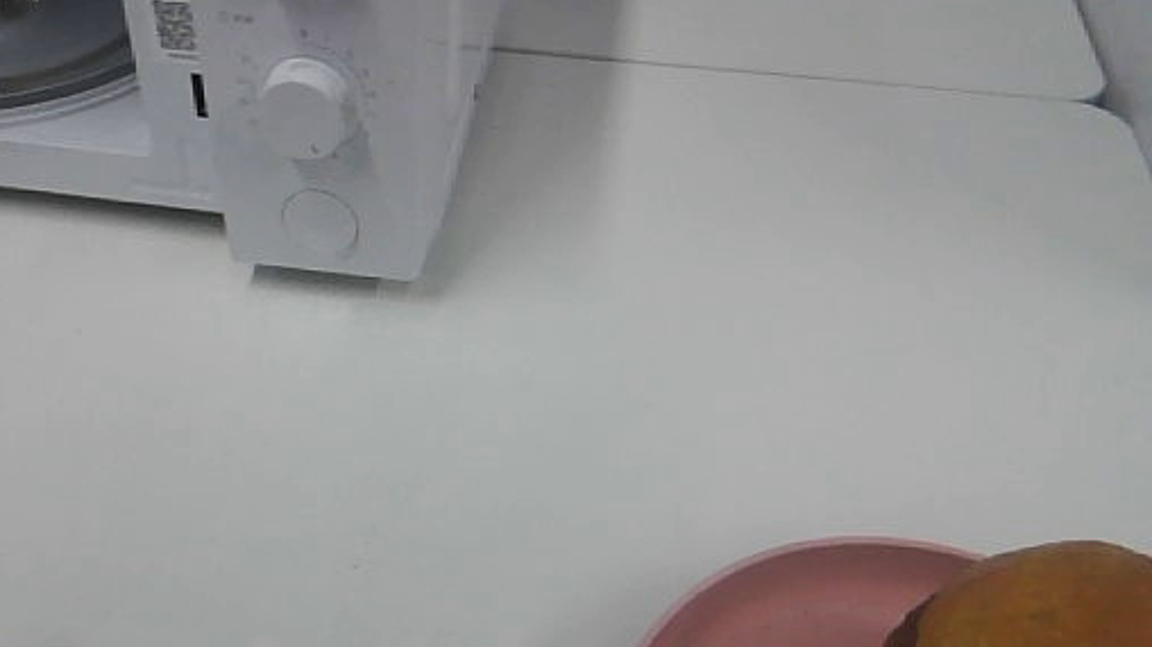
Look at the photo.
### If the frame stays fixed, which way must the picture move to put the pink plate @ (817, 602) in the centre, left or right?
left

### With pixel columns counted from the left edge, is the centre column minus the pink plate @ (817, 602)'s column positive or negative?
negative

